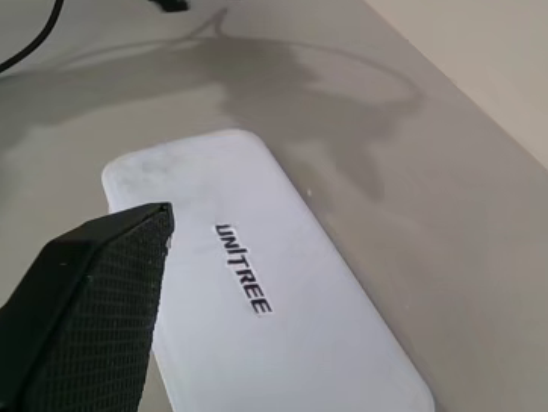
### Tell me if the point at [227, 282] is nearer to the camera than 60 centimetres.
Yes.

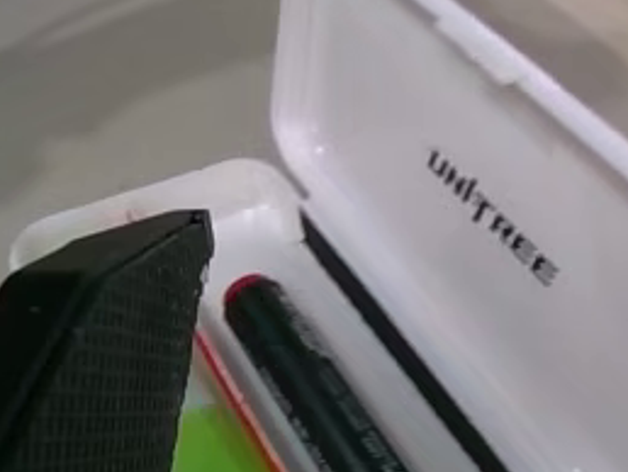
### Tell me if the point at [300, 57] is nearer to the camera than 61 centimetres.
Yes.

